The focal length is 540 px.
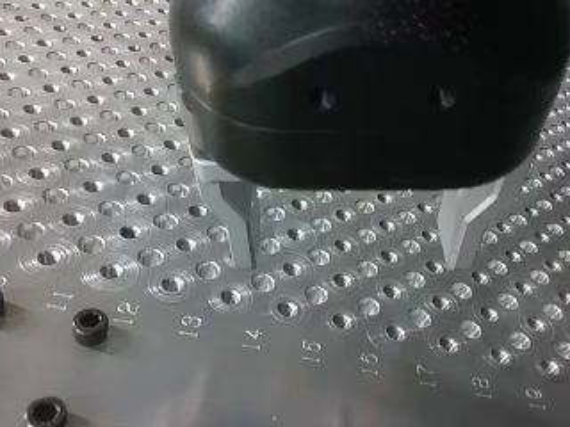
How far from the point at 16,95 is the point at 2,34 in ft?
0.187

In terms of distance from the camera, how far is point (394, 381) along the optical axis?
174 millimetres

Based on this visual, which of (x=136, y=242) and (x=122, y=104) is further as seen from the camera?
(x=122, y=104)

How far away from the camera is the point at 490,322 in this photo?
0.673 ft

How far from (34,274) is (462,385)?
144 millimetres

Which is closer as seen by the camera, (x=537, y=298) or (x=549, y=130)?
(x=537, y=298)

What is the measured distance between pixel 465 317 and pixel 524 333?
0.024 m

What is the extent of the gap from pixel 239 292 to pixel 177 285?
0.021m

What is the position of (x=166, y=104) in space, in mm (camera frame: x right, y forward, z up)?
(-58, 271, 54)

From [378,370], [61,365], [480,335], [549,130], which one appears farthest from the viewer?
[549,130]

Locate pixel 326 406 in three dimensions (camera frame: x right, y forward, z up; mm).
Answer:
(13, 162, -58)

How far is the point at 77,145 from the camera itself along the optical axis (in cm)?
23.0

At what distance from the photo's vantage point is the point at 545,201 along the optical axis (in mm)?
285

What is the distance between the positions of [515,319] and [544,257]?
0.052 m

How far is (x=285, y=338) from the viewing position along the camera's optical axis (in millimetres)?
178

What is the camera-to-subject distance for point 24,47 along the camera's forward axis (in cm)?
27.9

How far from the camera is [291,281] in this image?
7.80 inches

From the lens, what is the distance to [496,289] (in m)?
0.221

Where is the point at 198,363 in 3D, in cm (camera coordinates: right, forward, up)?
(-2.6, 16.3, -4.5)

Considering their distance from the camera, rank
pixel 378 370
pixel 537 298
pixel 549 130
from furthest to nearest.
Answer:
pixel 549 130 → pixel 537 298 → pixel 378 370

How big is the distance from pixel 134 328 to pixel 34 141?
10.2cm

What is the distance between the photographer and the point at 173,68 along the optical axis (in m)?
0.298

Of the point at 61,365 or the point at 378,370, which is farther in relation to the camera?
the point at 378,370
